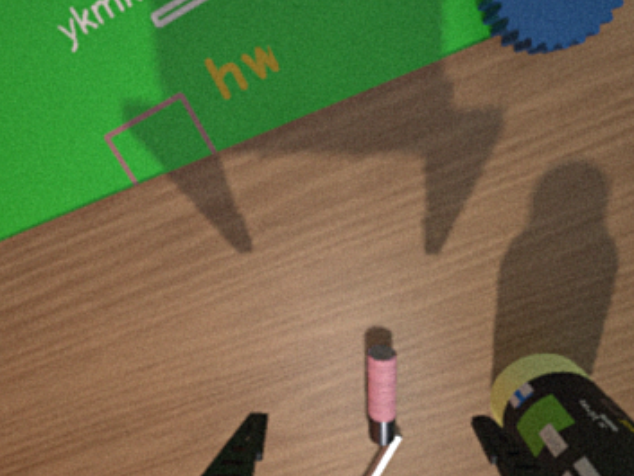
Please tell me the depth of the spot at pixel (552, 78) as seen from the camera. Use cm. About 17.4 cm from the camera.
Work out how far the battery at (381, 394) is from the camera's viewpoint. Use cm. Looks like 20.7 cm.
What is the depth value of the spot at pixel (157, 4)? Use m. That's 0.165 m.
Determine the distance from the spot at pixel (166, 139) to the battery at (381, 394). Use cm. roughly 15.9 cm
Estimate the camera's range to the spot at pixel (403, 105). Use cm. Depth: 17.7 cm.
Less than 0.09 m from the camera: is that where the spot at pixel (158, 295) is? no
